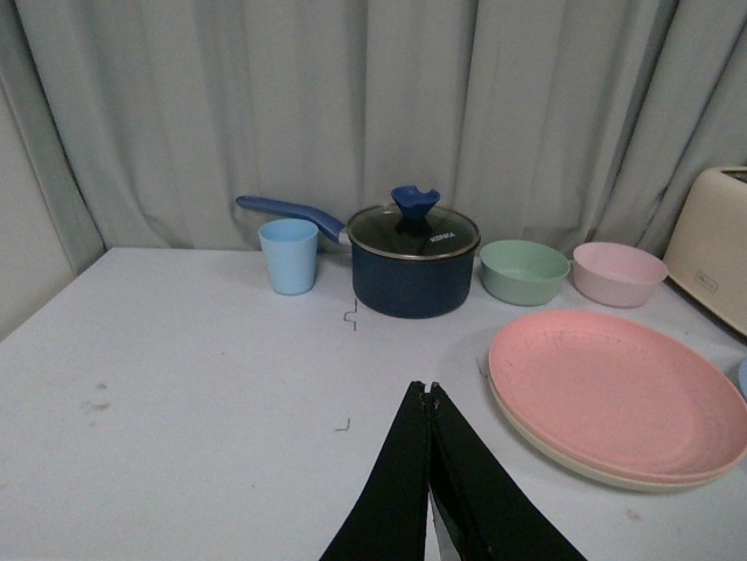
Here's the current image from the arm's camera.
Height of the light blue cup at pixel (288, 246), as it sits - 3.2 in.
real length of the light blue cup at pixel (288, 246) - 4.1 in.
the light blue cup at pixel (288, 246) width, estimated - 2.5 in.
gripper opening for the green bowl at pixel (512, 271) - 4.4 in.
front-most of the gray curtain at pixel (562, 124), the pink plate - The pink plate.
